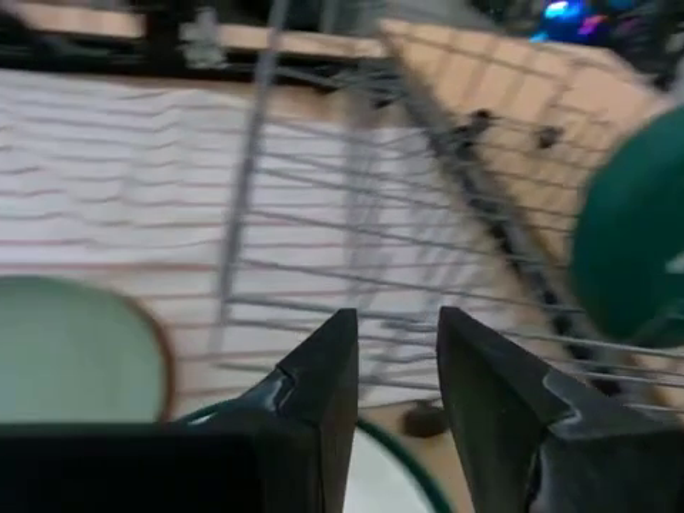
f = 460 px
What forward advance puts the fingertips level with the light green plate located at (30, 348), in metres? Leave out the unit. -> 0.201
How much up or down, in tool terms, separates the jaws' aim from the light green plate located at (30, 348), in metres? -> 0.127 down
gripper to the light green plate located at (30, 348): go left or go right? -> left
